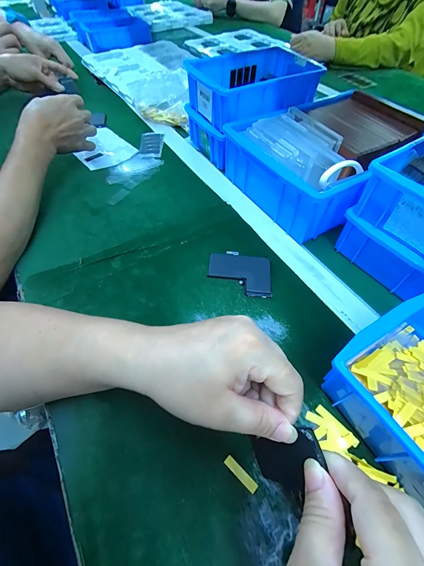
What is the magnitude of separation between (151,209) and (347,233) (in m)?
0.28

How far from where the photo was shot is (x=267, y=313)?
0.30m

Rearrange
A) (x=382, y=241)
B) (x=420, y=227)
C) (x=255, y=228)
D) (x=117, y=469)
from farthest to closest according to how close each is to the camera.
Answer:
(x=255, y=228), (x=382, y=241), (x=420, y=227), (x=117, y=469)

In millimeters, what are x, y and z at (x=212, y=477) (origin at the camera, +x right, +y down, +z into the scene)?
(0, 153, 208)

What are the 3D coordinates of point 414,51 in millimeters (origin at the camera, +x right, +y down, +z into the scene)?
(609, -695, 793)

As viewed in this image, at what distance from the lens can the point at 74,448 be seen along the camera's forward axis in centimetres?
21.9

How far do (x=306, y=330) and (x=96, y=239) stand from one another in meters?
0.29

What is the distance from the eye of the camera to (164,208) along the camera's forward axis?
0.40m

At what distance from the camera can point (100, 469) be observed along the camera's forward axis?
21.1 centimetres

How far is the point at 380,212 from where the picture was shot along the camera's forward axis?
0.919ft

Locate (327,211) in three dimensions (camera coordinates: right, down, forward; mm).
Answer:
(144, -89, 329)

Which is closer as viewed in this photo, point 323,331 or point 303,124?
point 323,331

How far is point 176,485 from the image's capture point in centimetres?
20.5

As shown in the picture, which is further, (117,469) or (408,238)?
(408,238)

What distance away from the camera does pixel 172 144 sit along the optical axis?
1.731 feet

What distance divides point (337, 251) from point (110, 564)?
374 millimetres

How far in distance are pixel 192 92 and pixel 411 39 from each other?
80.2 cm

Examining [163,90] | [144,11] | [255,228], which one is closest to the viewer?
[255,228]

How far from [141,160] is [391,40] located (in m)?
0.86

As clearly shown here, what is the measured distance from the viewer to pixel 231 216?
1.286 feet

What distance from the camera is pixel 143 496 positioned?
20.1cm

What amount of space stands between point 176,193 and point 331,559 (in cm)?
42.5

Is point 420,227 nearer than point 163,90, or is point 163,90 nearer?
point 420,227
